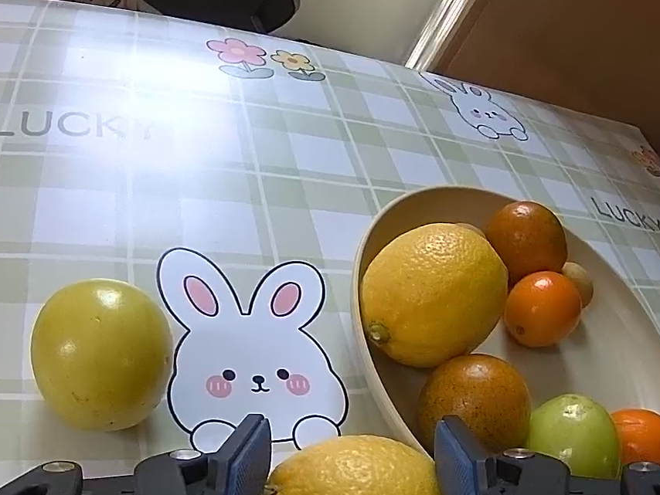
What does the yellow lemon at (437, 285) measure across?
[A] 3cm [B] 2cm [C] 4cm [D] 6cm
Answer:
D
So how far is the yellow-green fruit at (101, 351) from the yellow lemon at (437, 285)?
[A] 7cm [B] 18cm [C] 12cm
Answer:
C
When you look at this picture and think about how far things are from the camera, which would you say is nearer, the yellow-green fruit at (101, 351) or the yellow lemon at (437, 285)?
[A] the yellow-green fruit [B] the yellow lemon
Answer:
A
